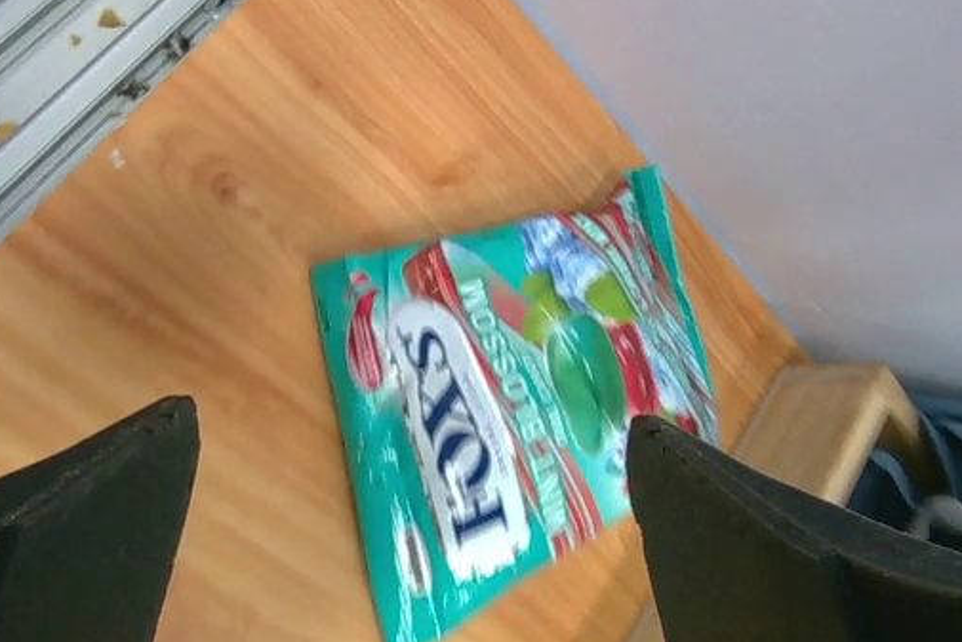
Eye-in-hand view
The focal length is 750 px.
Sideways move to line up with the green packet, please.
29 millimeters right
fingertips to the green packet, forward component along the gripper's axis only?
~83 millimeters
